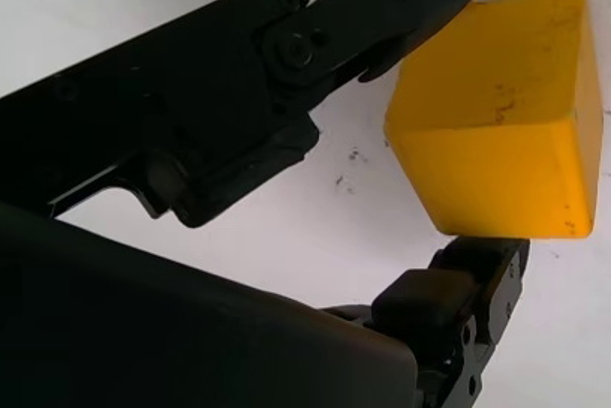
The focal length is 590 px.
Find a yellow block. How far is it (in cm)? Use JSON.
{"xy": [502, 114], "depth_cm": 13.4}
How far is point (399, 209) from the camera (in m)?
0.268
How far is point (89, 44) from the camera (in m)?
0.232
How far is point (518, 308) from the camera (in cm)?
32.1
